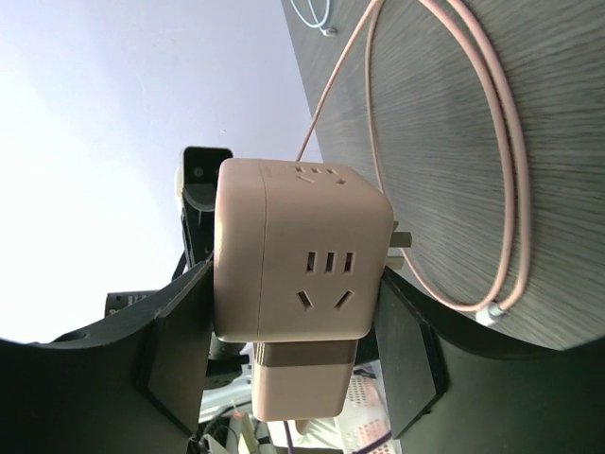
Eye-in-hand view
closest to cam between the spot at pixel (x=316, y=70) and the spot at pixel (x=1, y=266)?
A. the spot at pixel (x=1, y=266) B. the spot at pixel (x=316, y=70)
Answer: B. the spot at pixel (x=316, y=70)
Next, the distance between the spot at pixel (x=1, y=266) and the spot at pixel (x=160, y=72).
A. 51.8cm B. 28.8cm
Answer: A. 51.8cm
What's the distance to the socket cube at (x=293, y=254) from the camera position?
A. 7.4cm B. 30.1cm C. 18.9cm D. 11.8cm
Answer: D. 11.8cm
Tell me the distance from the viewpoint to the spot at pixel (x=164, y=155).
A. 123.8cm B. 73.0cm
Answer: B. 73.0cm
